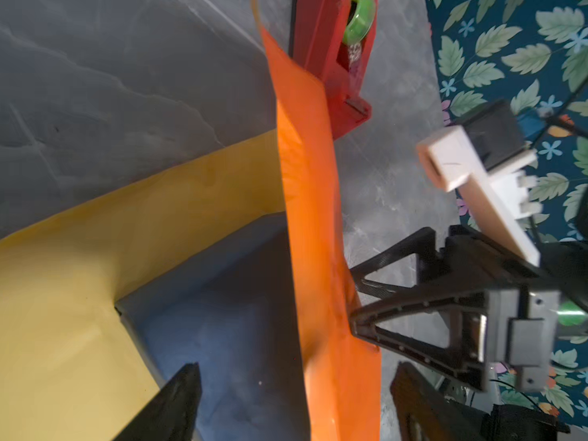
How much more distant than pixel x=141, y=247 is pixel x=551, y=62?
approximately 30 centimeters
Depth to the green roll seen at x=360, y=16, please.
approximately 24 centimeters
which of pixel x=132, y=380 and pixel x=185, y=439 does the camera see from farther away
pixel x=132, y=380
Tell me how far into the scene pixel x=178, y=215 sits, measured from the camera.
approximately 20 centimeters
How far off is pixel x=428, y=30 from whoever took this picture?
approximately 54 centimeters
What depth would a depth sensor at the camera report for pixel x=70, y=340?
approximately 15 centimeters
